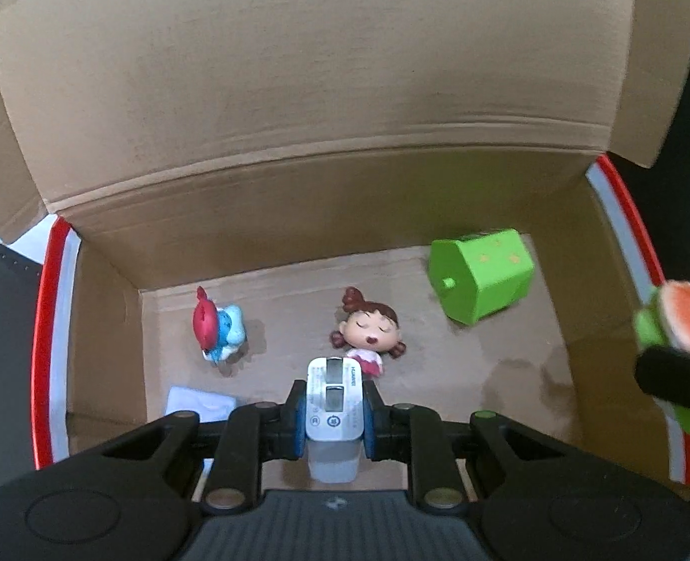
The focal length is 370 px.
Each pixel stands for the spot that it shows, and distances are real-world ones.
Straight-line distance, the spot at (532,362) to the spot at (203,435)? Somewhere around 20.3 cm.
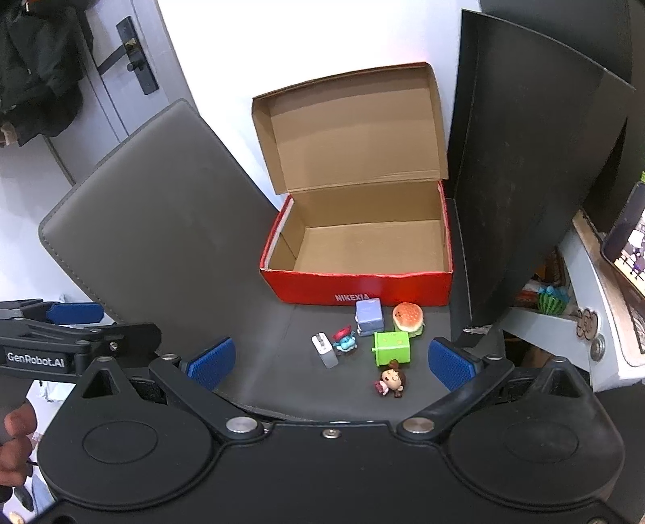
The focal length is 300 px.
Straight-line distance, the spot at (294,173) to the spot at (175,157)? Somewhere around 26.4 cm.
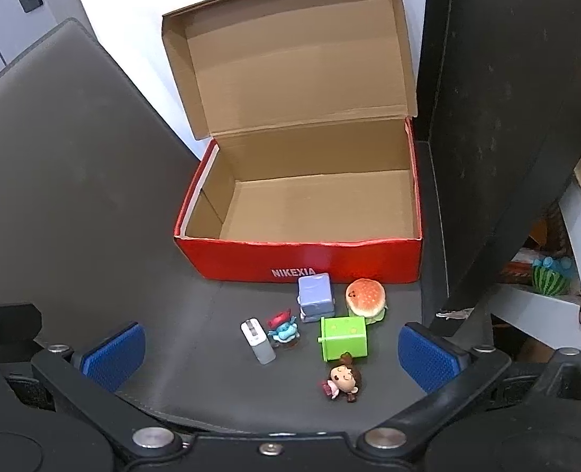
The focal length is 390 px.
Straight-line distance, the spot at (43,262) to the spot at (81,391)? Somewhere around 42.4 cm.
